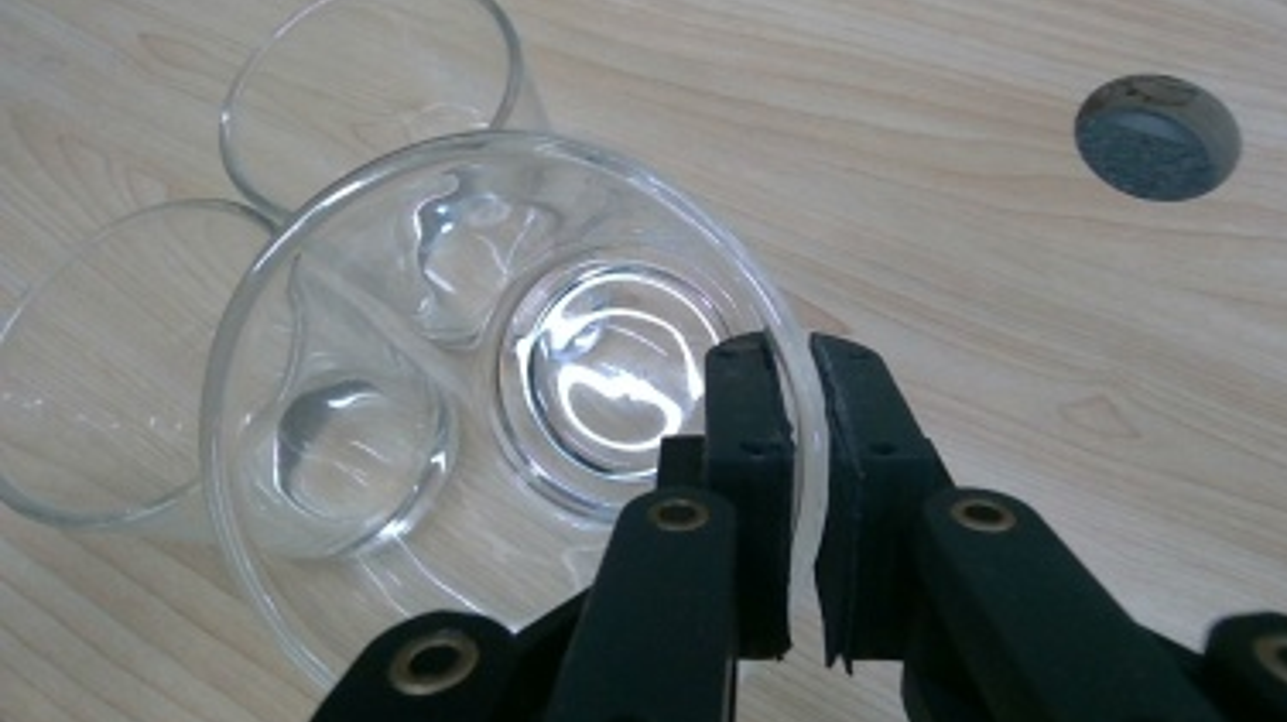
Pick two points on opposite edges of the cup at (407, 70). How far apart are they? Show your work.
Actual size ≈ 7.3 cm
Opposite edges: (222, 135), (516, 32)
Apparent size = sqrt((516 - 222)^2 + (135 - 32)^2) = 312 px
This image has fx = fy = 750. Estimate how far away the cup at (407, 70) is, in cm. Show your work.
Depth = focal length * actual size / apparent size = 750 * 7.3 / 312 = 17.5 cm
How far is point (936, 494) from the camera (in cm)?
7.6
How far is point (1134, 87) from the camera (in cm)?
24.6
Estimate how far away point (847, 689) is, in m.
0.189
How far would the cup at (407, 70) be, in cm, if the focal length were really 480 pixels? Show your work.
Depth = focal length * actual size / apparent size = 480 * 7.3 / 312 = 11.2 cm
